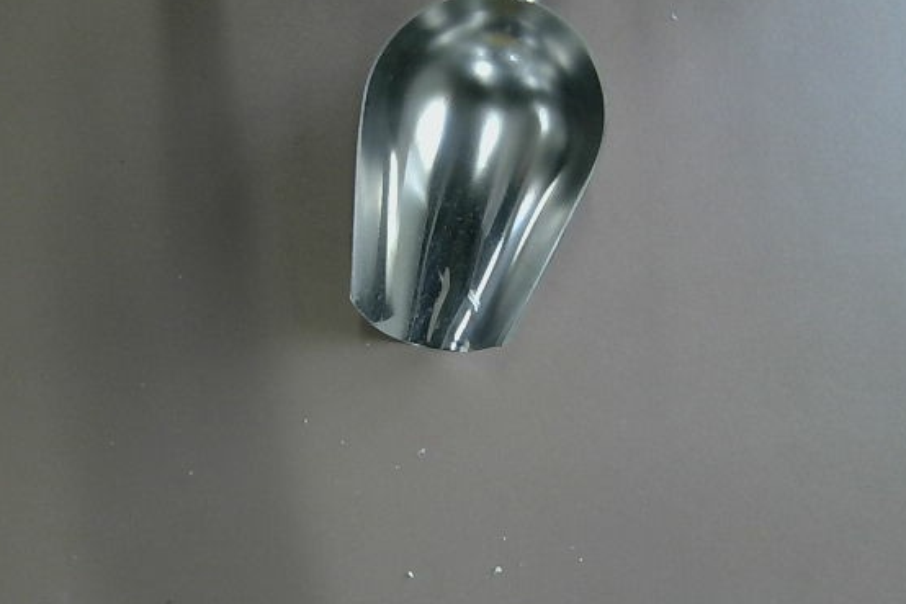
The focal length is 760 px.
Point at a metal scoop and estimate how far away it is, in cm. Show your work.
Location: (483, 112)
Edges: (361, 116), (599, 141)
Size in pixels = √((599 - 361)² + (141 - 116)²) = 239 px
Real size ≈ 9.5 cm
Depth = focal length · real size / size in pixels = 760 · 9.5 / 239 = 30.2 cm
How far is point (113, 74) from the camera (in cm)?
32.7
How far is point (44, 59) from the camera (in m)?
0.325
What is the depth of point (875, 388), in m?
0.354
